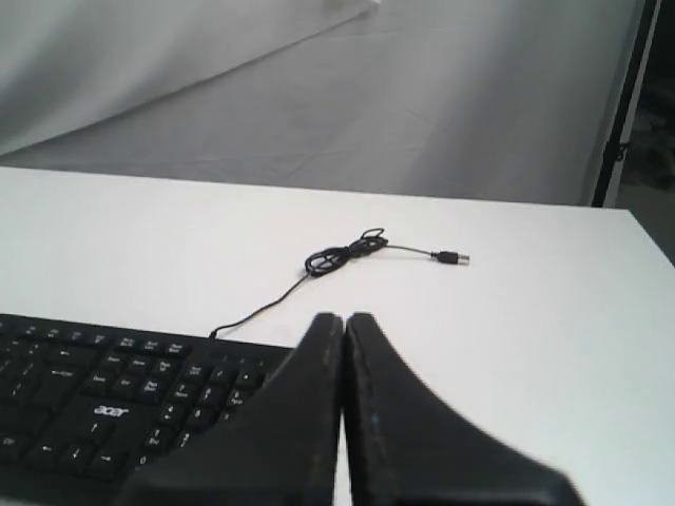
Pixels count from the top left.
Q1. What's the range from the camera to the spot at (475, 49) in cm? A rough figure will do. Leave out the unit.
A1. 105

Q2. The spot at (173, 242) closer than the spot at (74, 132)? (yes/no)
A2. yes

Q3. Quick one: depth of the spot at (267, 174) in cm? A rough figure will do. Leave out the unit.
A3. 121

Q4. How far is the spot at (302, 98) from me, looking through this camera in cm? A rough figure will do. Leave out the unit.
A4. 112

Q5. distance camera the spot at (34, 247)
Answer in cm. A rough figure will do. Leave out the unit.
A5. 56

Q6. Compute the norm of the vector from the spot at (173, 242) to the spot at (267, 174). Answer in cm. A rough figure will do. Leave out the unit.
A6. 65

Q7. Estimate depth: the spot at (150, 102). Answer in cm. A rough figure will do. Leave out the unit.
A7. 114

Q8. How long would a straight line from the spot at (34, 247) to the spot at (475, 49) be in cm? A rough figure will do. Leave out the unit.
A8. 87

